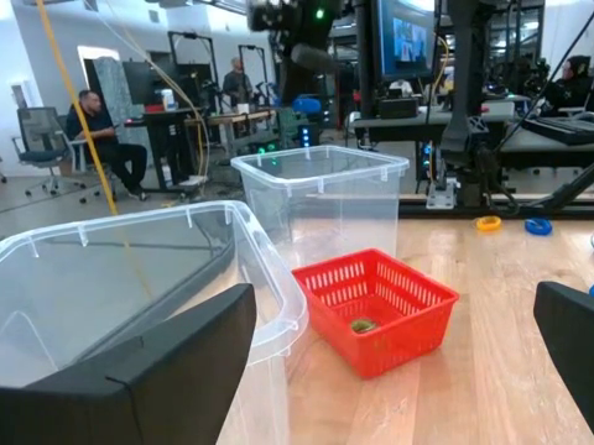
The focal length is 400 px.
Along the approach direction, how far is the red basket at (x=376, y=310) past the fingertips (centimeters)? ~28.6cm
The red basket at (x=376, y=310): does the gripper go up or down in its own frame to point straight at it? down
